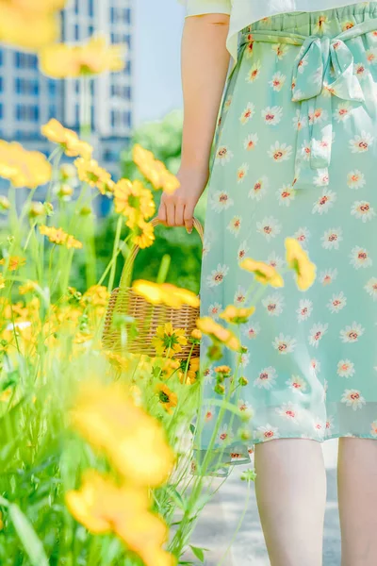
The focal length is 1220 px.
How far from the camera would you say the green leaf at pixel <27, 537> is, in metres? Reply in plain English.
The estimated depth of the green leaf at pixel <27, 537> from the camera is 0.883 metres.
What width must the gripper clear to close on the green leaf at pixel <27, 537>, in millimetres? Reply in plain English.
From the image, the width of the green leaf at pixel <27, 537> is estimated at 12 millimetres.
